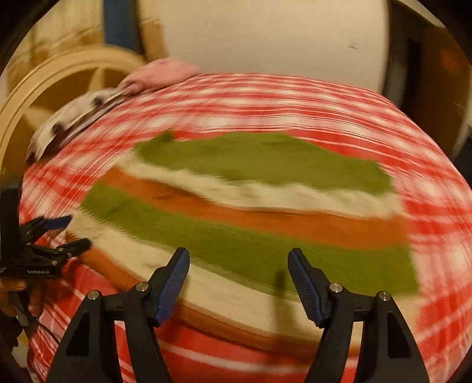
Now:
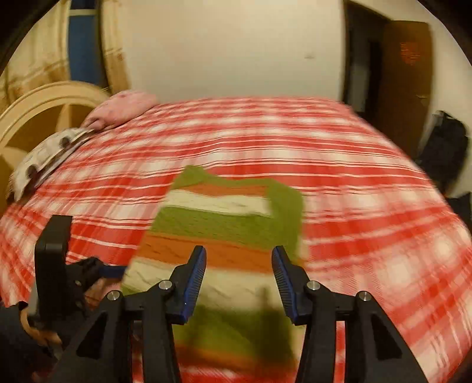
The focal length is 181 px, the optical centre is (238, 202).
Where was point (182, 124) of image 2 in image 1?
[236, 90]
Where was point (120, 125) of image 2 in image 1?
[160, 89]
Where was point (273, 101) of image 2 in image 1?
[323, 83]
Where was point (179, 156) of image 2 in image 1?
[243, 116]
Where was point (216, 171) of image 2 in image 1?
[294, 133]
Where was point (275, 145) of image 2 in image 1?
[344, 121]
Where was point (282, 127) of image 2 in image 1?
[341, 106]
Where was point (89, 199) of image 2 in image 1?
[131, 151]
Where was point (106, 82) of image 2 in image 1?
[141, 50]
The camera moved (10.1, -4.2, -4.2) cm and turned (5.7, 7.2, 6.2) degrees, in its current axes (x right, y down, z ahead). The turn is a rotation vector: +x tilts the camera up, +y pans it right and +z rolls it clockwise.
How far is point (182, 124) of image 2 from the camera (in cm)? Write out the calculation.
In image 1: (236, 90)
Lens distortion: too large to triangulate
Depth by eye ≈ 67.5 cm
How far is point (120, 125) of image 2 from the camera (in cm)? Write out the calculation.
In image 1: (160, 89)
Lens distortion: too large to triangulate
Depth by eye ≈ 86.4 cm
